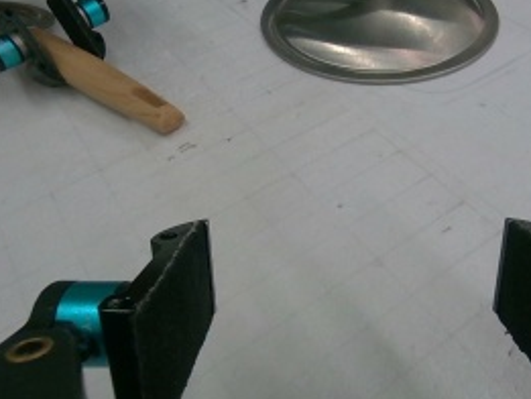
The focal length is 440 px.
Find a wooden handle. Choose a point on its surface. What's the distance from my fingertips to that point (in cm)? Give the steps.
Where the fingertips would meet: pixel (343, 257), depth: about 11.2 cm
Wooden handle: pixel (88, 74), depth: about 23.1 cm
Ahead = object depth - fingertip depth = 23.1 - 11.2 = 11.9 cm
Right of the fingertips: about -12.4 cm
Down from the fingertips: about -8.9 cm
Straight-line distance = sqrt(ahead^2 + right^2 + down^2) = sqrt(11.9^2 + (-12.4)^2 + (-8.9)^2) = 19.4 cm
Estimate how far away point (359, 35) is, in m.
0.256
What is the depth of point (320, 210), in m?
0.188
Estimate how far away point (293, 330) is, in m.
0.155
